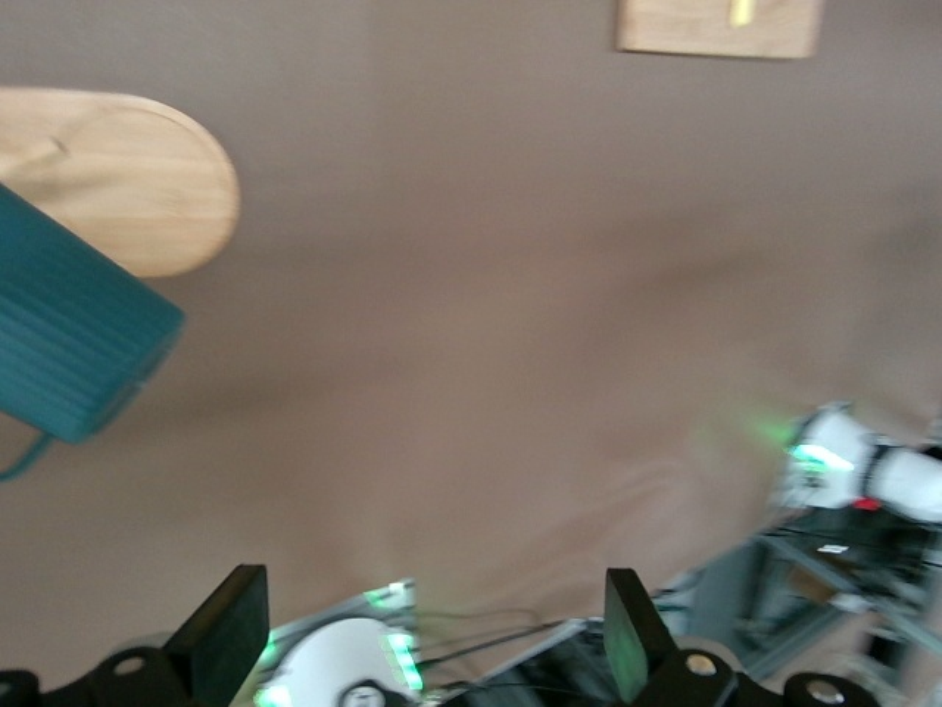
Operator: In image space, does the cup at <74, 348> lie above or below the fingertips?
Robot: above
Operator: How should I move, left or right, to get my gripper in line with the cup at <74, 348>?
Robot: left
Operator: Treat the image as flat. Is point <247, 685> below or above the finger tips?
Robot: below
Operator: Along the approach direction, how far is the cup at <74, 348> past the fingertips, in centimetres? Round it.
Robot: approx. 8 cm
